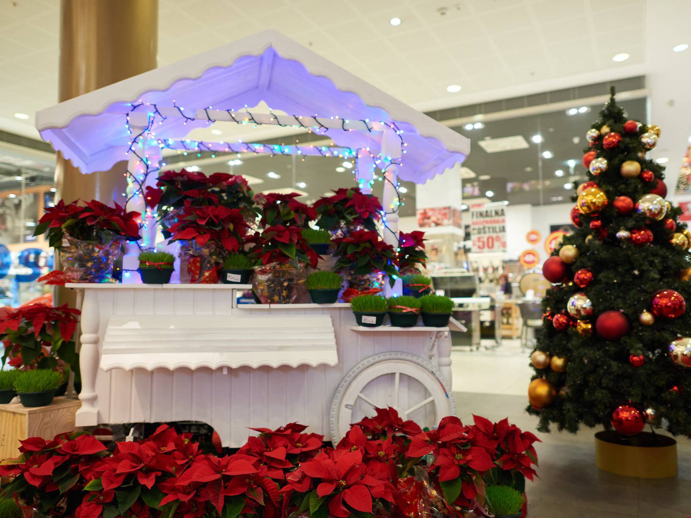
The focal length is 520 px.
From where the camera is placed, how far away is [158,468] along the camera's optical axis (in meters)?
1.51

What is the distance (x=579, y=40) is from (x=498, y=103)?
1.91 metres

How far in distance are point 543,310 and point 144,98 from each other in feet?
7.99

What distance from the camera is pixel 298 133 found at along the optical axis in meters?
9.02

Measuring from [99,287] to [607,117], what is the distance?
284 centimetres

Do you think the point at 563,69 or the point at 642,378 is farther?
the point at 563,69

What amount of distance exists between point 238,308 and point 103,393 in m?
0.63

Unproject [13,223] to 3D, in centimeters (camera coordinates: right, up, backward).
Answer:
(-614, 65, -975)

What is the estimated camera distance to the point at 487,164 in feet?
26.1

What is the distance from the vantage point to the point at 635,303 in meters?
2.63

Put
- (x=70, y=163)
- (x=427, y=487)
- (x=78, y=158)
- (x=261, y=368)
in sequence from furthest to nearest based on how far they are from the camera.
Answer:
(x=70, y=163) → (x=78, y=158) → (x=261, y=368) → (x=427, y=487)

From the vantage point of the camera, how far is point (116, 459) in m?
1.55

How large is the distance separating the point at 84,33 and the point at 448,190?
5.77m

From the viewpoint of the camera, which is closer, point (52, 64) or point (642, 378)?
point (642, 378)

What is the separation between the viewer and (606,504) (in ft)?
7.47

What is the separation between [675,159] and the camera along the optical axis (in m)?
10.6

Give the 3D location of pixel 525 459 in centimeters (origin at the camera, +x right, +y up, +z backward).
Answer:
(62, -69, -178)

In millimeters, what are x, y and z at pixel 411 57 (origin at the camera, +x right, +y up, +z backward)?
(817, 2483, -6423)

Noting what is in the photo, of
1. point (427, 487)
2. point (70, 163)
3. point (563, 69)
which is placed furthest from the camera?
point (563, 69)

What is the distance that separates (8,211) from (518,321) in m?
9.17

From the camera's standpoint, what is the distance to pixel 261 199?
2.50 m

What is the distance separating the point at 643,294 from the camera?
2.63 m

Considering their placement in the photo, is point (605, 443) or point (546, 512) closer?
point (546, 512)
